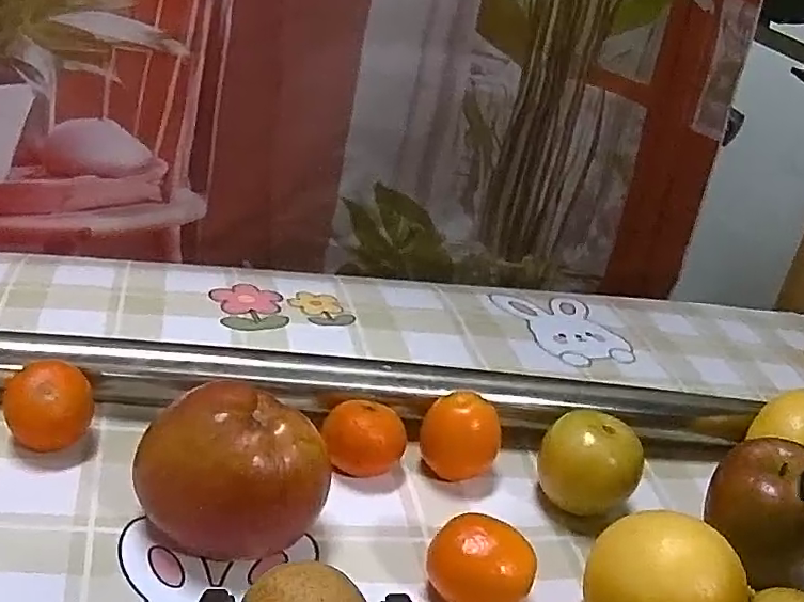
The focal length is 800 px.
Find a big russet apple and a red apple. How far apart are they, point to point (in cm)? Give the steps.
Big russet apple: at (753, 506), depth ≈ 26.4 cm
Red apple: at (231, 472), depth ≈ 24.7 cm
Gap across the image ≈ 19.3 cm
Depth gap = 26.4 − 24.7 = 1.7 cm
Total distance = √(gap across the image² + depth gap²) = √(19.3² + 1.7²) = 19.4 cm
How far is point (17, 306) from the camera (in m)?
0.39
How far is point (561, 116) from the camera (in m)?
0.62
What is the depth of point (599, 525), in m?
0.32
